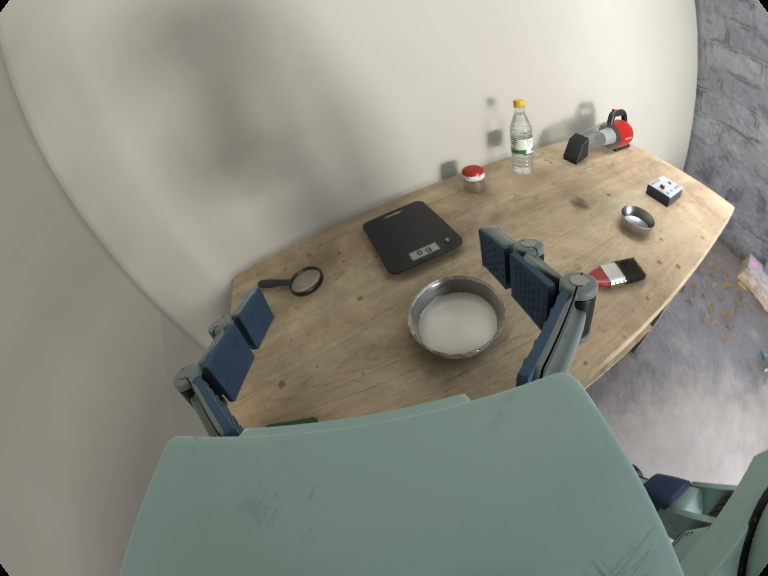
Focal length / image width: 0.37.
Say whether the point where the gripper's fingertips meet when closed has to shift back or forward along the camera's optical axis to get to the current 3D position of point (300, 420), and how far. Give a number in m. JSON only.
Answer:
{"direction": "forward", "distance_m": 0.203}

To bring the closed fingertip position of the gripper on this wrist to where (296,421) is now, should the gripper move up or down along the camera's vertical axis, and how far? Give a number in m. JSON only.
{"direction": "down", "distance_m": 0.204}

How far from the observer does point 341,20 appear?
431 millimetres

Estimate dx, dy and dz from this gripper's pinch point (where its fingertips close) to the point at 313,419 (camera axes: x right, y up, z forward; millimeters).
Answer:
(-92, -196, 200)

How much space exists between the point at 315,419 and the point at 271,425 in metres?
0.077

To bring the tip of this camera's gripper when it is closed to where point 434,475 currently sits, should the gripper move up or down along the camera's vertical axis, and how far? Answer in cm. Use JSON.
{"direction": "down", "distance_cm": 3.5}

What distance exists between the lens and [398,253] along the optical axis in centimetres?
58.4

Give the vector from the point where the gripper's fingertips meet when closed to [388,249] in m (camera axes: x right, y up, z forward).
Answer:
(0.018, 0.074, 0.432)

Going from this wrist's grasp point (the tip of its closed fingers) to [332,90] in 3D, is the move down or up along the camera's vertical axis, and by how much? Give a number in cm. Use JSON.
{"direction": "up", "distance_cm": 44.9}

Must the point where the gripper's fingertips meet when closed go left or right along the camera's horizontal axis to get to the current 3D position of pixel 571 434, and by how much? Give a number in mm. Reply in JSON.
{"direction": "right", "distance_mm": 37}

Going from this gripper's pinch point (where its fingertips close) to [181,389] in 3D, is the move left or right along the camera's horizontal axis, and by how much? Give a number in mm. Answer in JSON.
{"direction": "left", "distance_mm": 79}

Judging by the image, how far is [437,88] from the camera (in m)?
0.606

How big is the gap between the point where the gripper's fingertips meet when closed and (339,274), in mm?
459

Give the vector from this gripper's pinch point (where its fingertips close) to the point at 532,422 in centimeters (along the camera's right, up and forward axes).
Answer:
(3.2, -2.9, -13.3)

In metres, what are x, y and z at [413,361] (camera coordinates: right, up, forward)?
(0.046, -0.114, 0.430)

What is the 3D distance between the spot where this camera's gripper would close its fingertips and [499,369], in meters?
0.301

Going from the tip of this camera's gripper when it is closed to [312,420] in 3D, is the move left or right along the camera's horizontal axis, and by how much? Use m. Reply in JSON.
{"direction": "left", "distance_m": 0.094}

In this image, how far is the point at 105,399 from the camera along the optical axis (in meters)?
0.381
